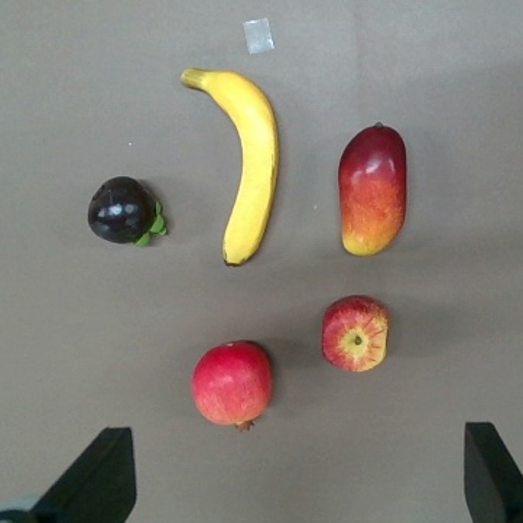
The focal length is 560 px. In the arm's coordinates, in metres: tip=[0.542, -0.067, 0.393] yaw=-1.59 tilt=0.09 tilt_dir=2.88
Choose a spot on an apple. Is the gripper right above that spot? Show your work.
Apple: pixel (356, 333)
Going straight down, the gripper lands at: (336, 216)
Offset right in the image ≈ 0.017 m
Offset up in the image ≈ -0.101 m
Image right, in the arm's axes = (cos(yaw), sin(yaw)) = (cos(-1.59), sin(-1.59)) = (-0.019, -1.000)
Image up, in the arm's axes = (-sin(yaw), cos(yaw)) = (1.000, -0.019)
Move = offset right * image right + offset up * image up = 0.017 * (-0.019, -1.000) + (-0.101) * (1.000, -0.019) = (-0.101, -0.015) m
Target = tip + move = (0.542, -0.067) + (-0.101, -0.015) = (0.441, -0.082) m
Distance to move = sqrt((-0.101)^2 + (-0.015)^2) = 0.102 m
Lined up (within 0.02 m)? 0.102 >= 0.02, so no
